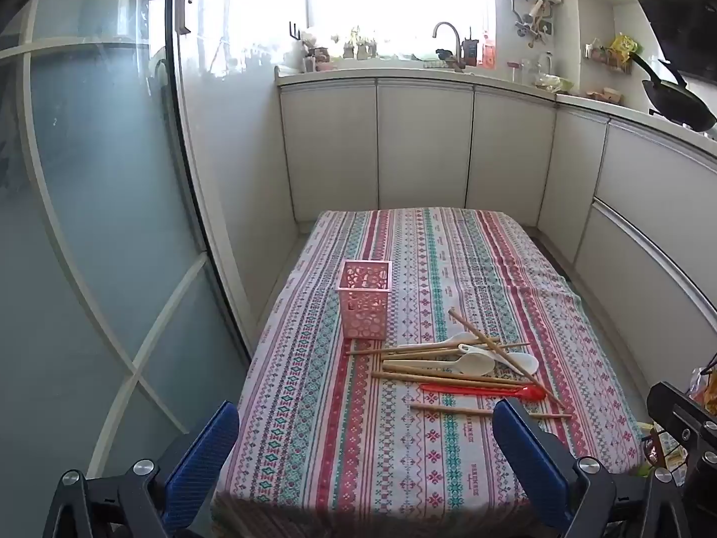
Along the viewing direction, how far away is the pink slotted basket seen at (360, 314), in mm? 455 mm.
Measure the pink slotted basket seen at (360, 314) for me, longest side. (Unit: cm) 12.1 cm.
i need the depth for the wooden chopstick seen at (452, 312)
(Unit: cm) 50.3 cm.
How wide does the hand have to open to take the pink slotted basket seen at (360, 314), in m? 0.068 m.
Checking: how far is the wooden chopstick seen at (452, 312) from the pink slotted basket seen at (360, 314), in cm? 16.0 cm.
